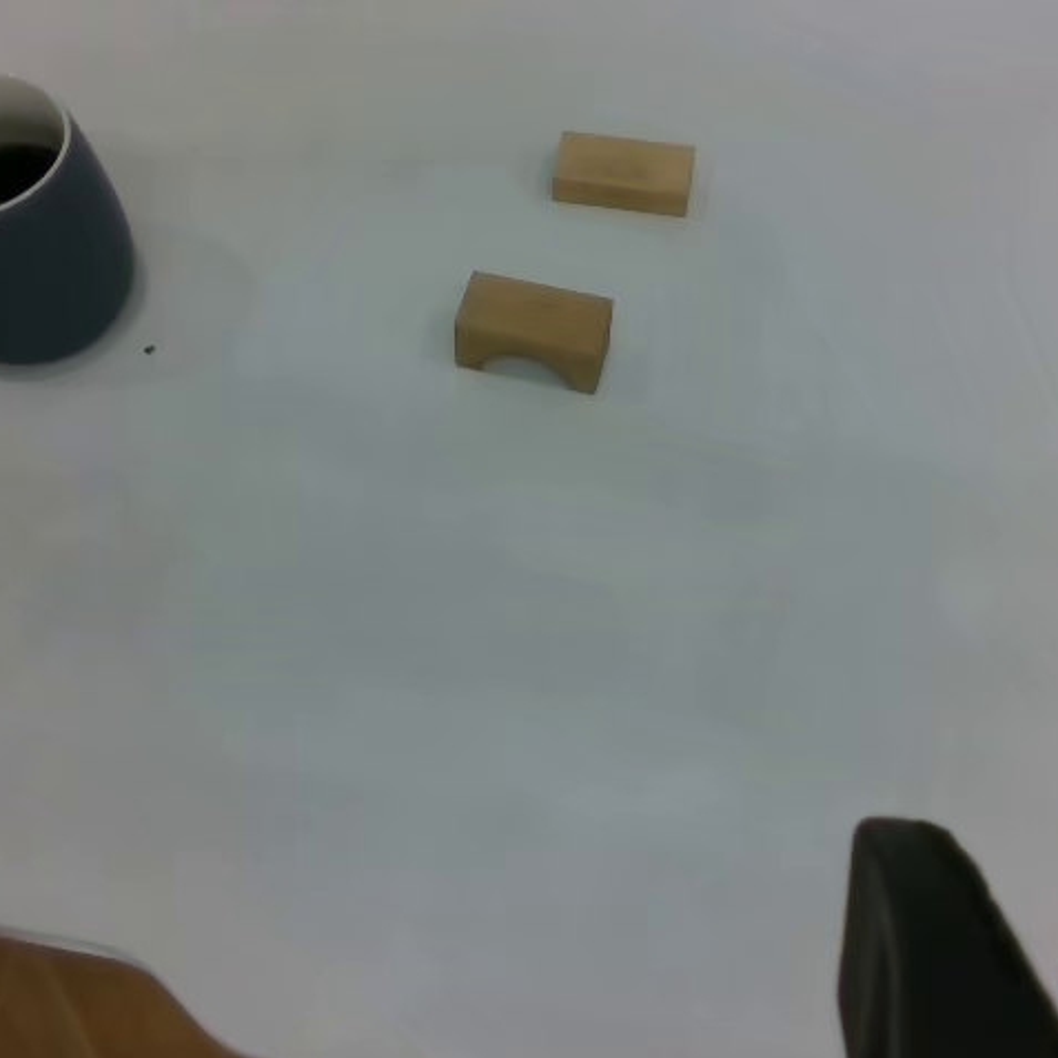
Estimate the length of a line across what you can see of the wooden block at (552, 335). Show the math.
Actual span ≈ 6.0 cm
Endpoints: (458, 316), (606, 347)
Span in the image = √((606 - 458)² + (347 - 316)²) = 151 px
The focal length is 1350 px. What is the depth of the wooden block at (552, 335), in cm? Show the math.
Depth = focal length · actual span / span in the image = 1350 · 6.0 / 151 = 53.6 cm
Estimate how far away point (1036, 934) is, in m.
0.448
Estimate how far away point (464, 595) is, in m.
0.502
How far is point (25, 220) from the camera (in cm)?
48.5
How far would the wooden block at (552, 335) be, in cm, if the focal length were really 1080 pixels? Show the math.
Depth = focal length · actual span / span in the image = 1080 · 6.0 / 151 = 42.9 cm
